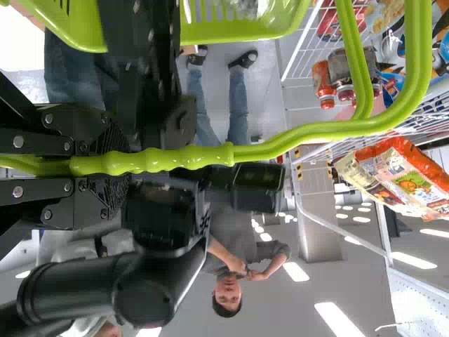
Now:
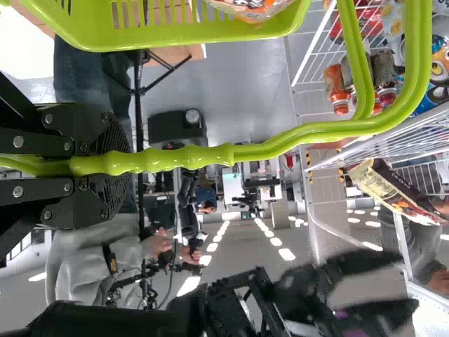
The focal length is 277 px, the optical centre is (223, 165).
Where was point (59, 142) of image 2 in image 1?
on the gripper
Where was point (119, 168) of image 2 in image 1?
moved
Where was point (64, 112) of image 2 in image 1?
on the gripper
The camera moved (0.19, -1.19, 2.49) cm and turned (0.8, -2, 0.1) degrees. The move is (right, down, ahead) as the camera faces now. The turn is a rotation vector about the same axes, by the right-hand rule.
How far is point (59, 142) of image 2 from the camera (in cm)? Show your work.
Match in image 1: it moves with the camera, so can't triangulate
Depth by eye ≈ 13.5 cm
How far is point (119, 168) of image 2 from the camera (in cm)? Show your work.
Match in image 1: it moved, so can't triangulate
Depth by eye ≈ 14.7 cm
